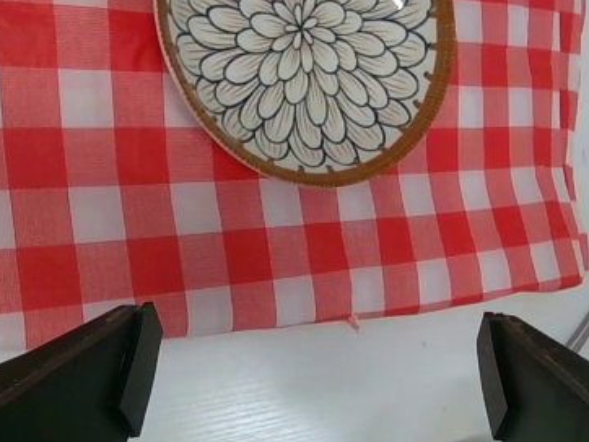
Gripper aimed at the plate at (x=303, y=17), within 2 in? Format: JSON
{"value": false}
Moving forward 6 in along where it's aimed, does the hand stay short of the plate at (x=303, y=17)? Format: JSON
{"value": true}
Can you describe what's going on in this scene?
A round plate with a dark-outlined petal pattern and a brown rim sits on a red and white checkered cloth. The cloth is spread over a white surface, with its edge slightly uneven. Two dark gripper fingers reach in from the bottom corners, and nothing is held between them.
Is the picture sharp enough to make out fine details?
Yes, it is reasonably sharp, though a little soft and grainy.
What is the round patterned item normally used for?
Serving or holding food
